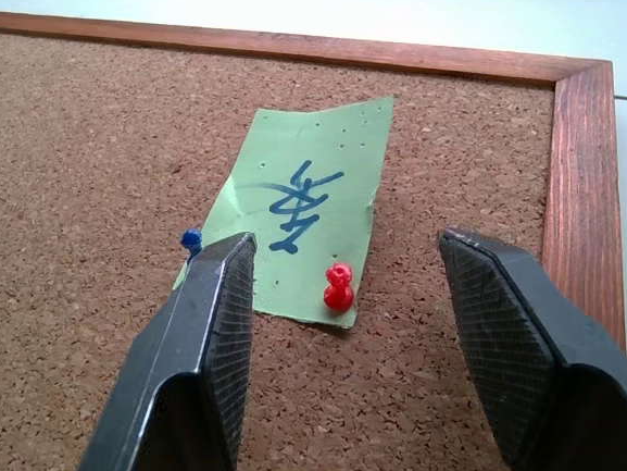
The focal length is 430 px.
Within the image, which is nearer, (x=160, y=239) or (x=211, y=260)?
(x=211, y=260)

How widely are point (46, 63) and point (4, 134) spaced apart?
5.7cm

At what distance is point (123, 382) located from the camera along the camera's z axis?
5.8cm

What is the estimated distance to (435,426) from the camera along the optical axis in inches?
3.52

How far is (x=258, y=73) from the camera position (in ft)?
0.59

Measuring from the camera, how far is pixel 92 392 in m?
0.10

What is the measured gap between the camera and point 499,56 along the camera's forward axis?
0.17 metres

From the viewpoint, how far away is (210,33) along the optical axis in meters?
0.20

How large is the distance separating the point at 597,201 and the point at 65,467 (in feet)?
0.48

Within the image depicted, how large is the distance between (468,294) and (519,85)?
10.5cm

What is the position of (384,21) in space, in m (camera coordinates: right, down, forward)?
(0.036, -0.109, 0.216)

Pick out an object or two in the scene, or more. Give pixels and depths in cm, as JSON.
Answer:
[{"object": "blue pushpin", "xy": [191, 238], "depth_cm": 11.3}, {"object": "green note", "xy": [306, 211], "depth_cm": 12.8}, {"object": "red pushpin", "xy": [339, 286], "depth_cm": 10.5}]

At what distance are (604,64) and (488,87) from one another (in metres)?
0.04

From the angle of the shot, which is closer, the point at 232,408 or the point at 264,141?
the point at 232,408

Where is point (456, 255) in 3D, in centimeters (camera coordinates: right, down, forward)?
(3.1, 0.4, 9.3)

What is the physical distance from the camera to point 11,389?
4.06 inches

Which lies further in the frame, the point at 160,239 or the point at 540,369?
the point at 160,239

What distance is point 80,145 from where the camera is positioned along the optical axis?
0.534ft
